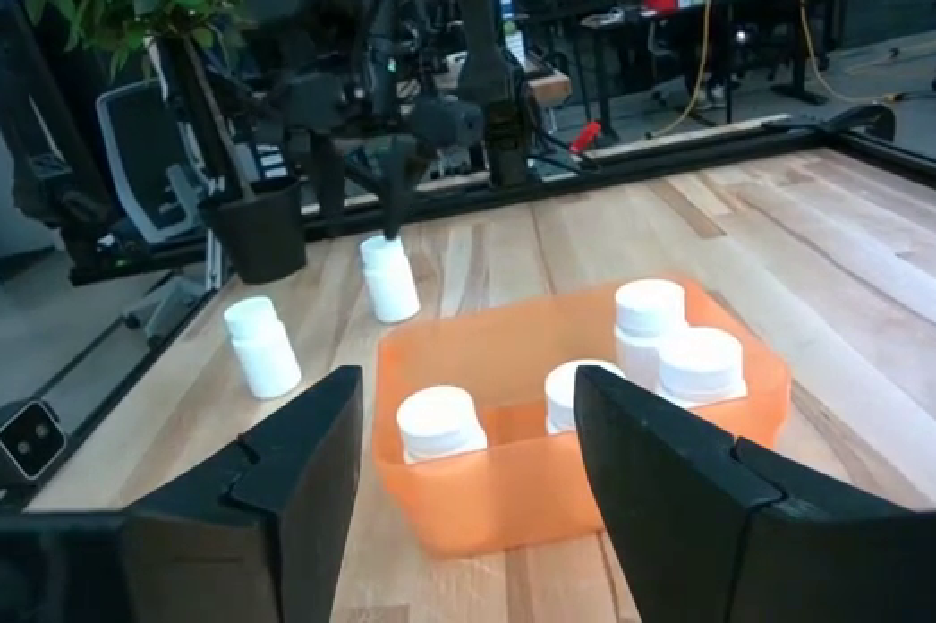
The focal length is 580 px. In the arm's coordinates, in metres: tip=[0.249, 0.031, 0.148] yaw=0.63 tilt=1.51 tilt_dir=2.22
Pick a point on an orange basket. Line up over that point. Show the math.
Orange basket: pixel (498, 498)
Going straight down, the gripper lands: below the image
Gap right in the image ≈ -0.012 m
Gap up in the image ≈ 0.105 m
Image right, in the arm's axes = (cos(yaw), sin(yaw)) = (cos(0.63), sin(0.63)) = (0.808, 0.589)
Image up, in the arm's axes = (-sin(yaw), cos(yaw)) = (-0.589, 0.808)
Move = gap right × image right + gap up × image up = -0.012 × (0.808, 0.589) + 0.105 × (-0.589, 0.808) = (-0.072, 0.078) m
New position = tip + move = (0.249, 0.031) + (-0.072, 0.078) = (0.177, 0.109) m
Distance to move = √((-0.072)² + 0.078²) = 0.106 m
Lined up to begin with (within 0.02 m)? 0.106 ≥ 0.02, so no
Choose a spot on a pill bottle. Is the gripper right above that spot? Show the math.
Pill bottle: pixel (702, 351)
Going straight down, the gripper lands: below the image
Gap right in the image ≈ 0.092 m
Gap up in the image ≈ 0.137 m
Image right, in the arm's axes = (cos(yaw), sin(yaw)) = (cos(0.63), sin(0.63)) = (0.808, 0.589)
Image up, in the arm's axes = (-sin(yaw), cos(yaw)) = (-0.589, 0.808)
Move = gap right × image right + gap up × image up = 0.092 × (0.808, 0.589) + 0.137 × (-0.589, 0.808) = (-0.006, 0.165) m
New position = tip + move = (0.249, 0.031) + (-0.006, 0.165) = (0.243, 0.196) m
Distance to move = √((-0.006)² + 0.165²) = 0.165 m
Lined up (within 0.02 m)? 0.165 ≥ 0.02, so no
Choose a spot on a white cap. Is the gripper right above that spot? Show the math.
White cap: pixel (650, 299)
Going straight down, the gripper lands: below the image
Gap right in the image ≈ 0.078 m
Gap up in the image ≈ 0.162 m
Image right, in the arm's axes = (cos(yaw), sin(yaw)) = (cos(0.63), sin(0.63)) = (0.808, 0.589)
Image up, in the arm's axes = (-sin(yaw), cos(yaw)) = (-0.589, 0.808)
Move = gap right × image right + gap up × image up = 0.078 × (0.808, 0.589) + 0.162 × (-0.589, 0.808) = (-0.032, 0.177) m
New position = tip + move = (0.249, 0.031) + (-0.032, 0.177) = (0.217, 0.208) m
Distance to move = √((-0.032)² + 0.177²) = 0.180 m
Lined up (within 0.02 m)? 0.180 ≥ 0.02, so no
